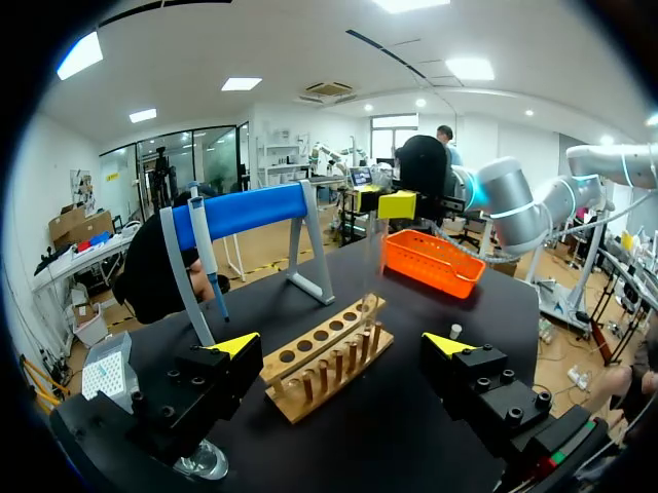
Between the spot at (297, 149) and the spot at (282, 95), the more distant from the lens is the spot at (297, 149).
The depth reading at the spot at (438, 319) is 0.44 m.
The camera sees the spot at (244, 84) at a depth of 2.52 m.
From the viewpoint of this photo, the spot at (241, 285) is 1.93 m away.
